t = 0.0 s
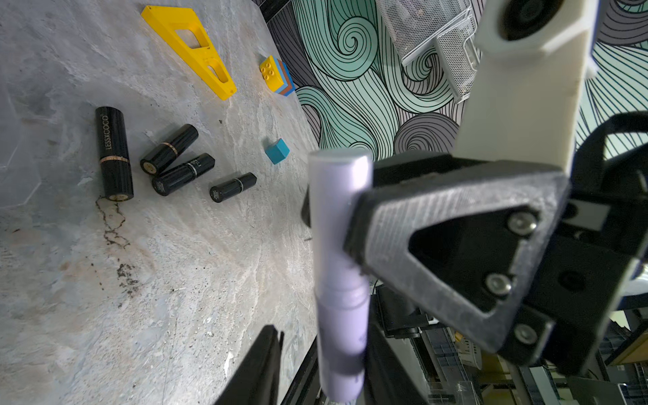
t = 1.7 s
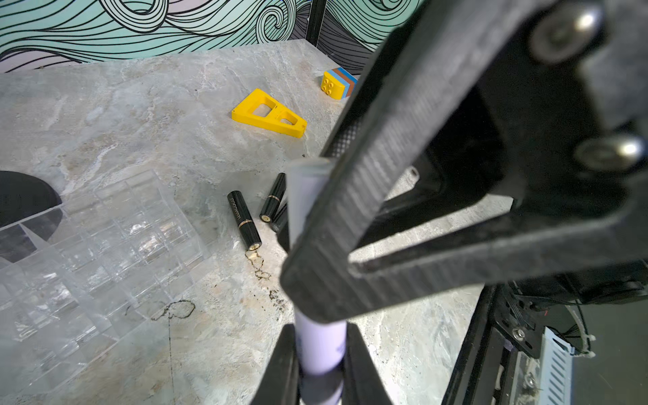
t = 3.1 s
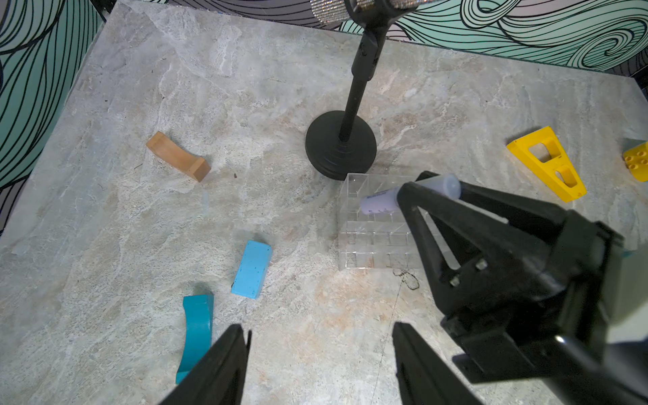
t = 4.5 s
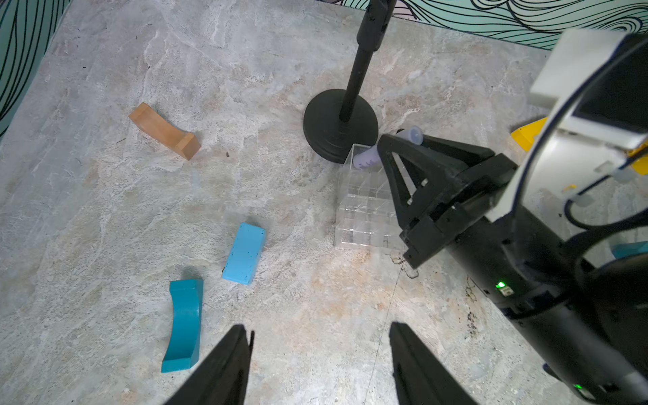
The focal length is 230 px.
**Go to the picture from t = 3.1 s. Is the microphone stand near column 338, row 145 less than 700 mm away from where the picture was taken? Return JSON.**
{"estimate": true}

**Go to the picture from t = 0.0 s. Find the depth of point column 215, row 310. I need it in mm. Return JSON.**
{"estimate_mm": 245}

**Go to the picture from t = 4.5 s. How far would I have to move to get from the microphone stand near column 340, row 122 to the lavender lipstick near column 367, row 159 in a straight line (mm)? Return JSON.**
{"estimate_mm": 107}

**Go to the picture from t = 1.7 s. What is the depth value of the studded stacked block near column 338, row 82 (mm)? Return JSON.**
{"estimate_mm": 536}

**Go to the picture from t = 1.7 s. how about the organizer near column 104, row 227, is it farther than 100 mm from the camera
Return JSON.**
{"estimate": true}

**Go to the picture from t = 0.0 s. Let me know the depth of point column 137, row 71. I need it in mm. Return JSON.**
{"estimate_mm": 264}

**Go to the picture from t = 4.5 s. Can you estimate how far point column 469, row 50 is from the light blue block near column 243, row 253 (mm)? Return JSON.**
{"estimate_mm": 539}

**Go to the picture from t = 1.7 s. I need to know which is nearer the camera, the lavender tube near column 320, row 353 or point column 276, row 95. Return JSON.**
{"estimate": "lavender tube near column 320, row 353"}

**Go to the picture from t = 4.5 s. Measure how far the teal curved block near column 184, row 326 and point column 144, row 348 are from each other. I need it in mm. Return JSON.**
{"estimate_mm": 44}

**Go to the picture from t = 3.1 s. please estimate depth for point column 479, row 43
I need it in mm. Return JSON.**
{"estimate_mm": 501}

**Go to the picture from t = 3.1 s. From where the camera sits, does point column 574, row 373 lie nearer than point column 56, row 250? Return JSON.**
{"estimate": true}

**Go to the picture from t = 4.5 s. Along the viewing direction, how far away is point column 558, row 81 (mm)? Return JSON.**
{"estimate_mm": 112}

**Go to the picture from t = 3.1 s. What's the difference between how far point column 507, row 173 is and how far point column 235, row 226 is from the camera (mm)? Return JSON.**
{"estimate_mm": 89}

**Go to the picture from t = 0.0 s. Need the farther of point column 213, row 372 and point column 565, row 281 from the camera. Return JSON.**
{"estimate": "point column 213, row 372"}

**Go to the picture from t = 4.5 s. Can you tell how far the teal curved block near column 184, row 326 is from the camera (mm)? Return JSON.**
{"estimate_mm": 231}

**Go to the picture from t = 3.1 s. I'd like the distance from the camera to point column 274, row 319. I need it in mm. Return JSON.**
{"estimate_mm": 269}

